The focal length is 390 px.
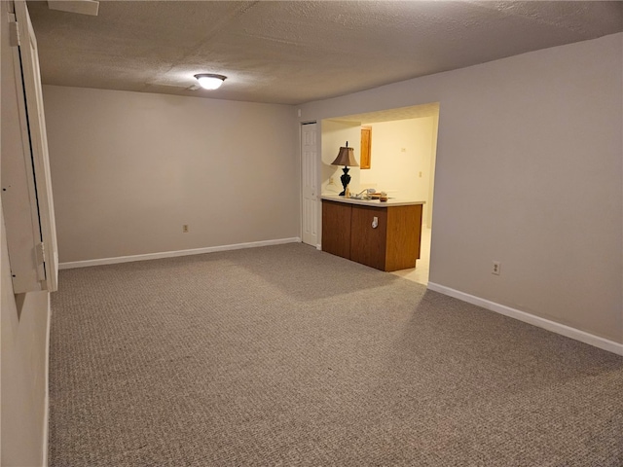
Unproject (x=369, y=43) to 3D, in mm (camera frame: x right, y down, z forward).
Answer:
(412, -1352, 2797)

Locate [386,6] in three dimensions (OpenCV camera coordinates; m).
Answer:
(0.41, -1.23, 2.13)

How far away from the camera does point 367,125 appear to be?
7016mm

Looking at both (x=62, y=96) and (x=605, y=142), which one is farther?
(x=62, y=96)

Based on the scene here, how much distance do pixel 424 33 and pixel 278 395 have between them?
2463 mm

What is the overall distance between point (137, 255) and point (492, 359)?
4.53 metres

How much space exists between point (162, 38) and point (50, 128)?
2787 mm

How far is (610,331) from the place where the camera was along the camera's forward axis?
2.83m

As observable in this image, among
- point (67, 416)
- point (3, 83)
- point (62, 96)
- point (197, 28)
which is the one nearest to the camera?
point (3, 83)

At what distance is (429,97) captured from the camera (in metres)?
3.96

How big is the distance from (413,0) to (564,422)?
2.34 meters

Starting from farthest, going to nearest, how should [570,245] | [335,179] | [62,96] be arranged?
[335,179]
[62,96]
[570,245]

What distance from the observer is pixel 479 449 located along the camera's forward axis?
1.86 m

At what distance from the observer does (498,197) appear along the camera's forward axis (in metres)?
3.46

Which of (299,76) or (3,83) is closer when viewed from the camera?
(3,83)

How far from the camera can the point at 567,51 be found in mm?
2871

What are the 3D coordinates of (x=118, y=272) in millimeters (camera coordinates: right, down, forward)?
(-2344, 478, 4773)

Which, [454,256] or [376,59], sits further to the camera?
[454,256]

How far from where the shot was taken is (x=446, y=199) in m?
3.95

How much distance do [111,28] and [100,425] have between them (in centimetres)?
238

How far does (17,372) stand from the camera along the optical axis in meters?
1.21

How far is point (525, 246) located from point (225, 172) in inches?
161

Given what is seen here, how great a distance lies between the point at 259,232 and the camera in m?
6.26
